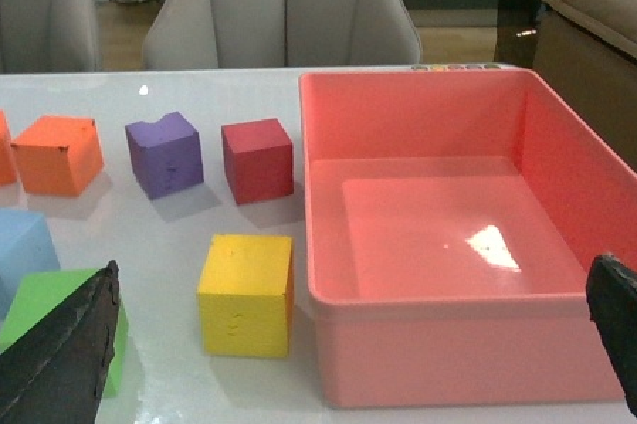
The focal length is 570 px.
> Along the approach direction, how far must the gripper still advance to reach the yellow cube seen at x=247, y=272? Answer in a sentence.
The forward distance from the fingertips along the approach axis to the yellow cube seen at x=247, y=272 is 218 mm.
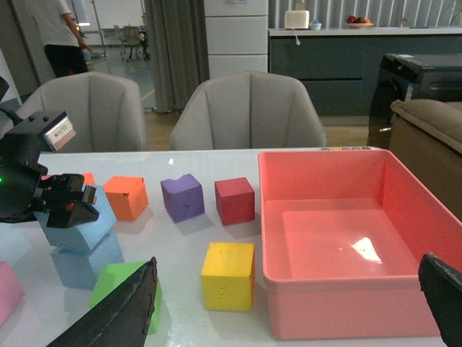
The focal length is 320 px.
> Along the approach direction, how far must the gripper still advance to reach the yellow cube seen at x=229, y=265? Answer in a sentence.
The forward distance from the fingertips along the approach axis to the yellow cube seen at x=229, y=265 is 216 mm.
